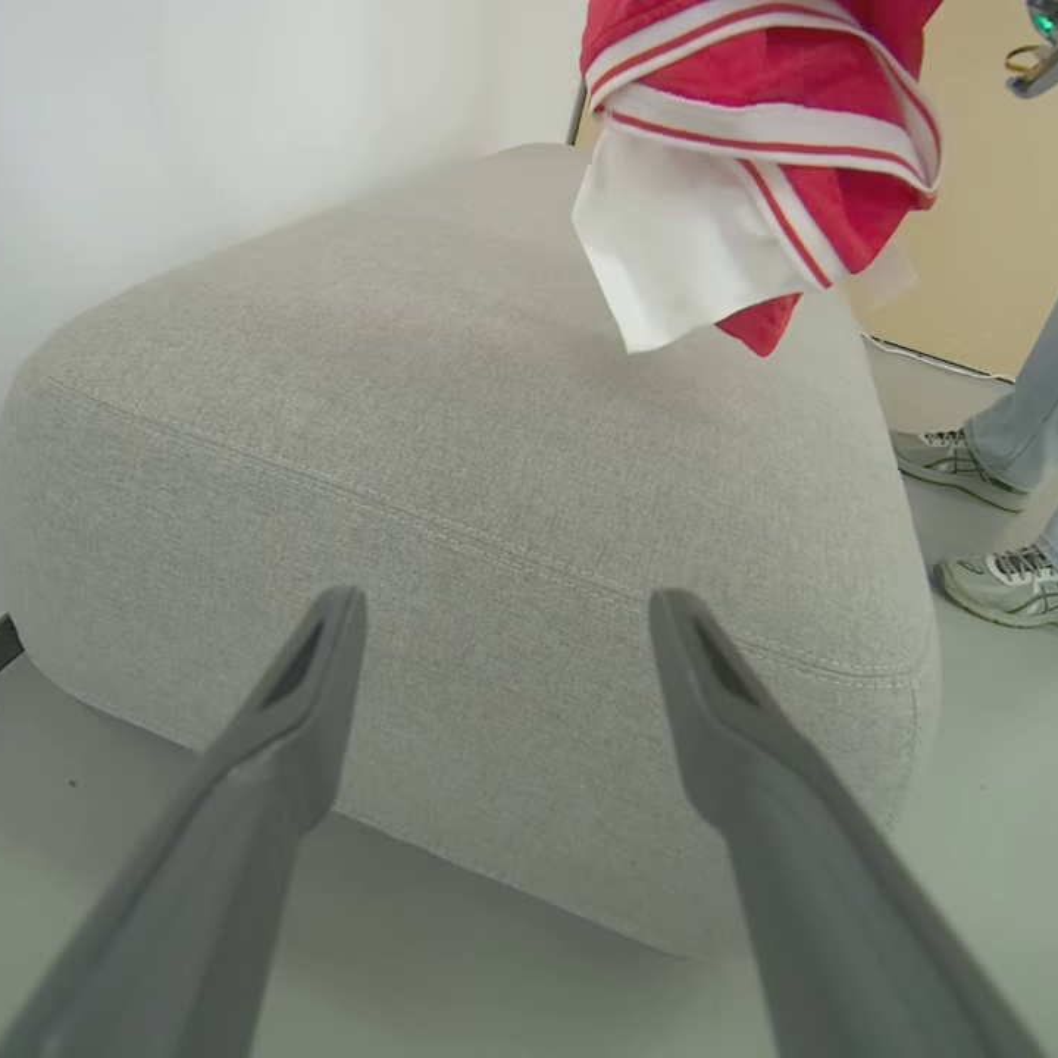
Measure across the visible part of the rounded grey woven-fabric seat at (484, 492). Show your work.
Actual size ≈ 49.9 cm
Edge pixels: (77, 317), (941, 689)
Apparent size = √((941 - 77)² + (689 - 317)²) = 941 px
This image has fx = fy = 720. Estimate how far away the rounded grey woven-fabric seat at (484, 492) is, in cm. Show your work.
Distance from the camera = focal length × actual size / apparent size = 720 × 49.9 / 941 = 38.2 cm
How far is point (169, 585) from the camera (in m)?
0.371
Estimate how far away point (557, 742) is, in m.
0.346
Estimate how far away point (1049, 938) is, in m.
0.610
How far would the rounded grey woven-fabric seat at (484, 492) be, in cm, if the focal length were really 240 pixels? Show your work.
Distance from the camera = focal length × actual size / apparent size = 240 × 49.9 / 941 = 12.7 cm
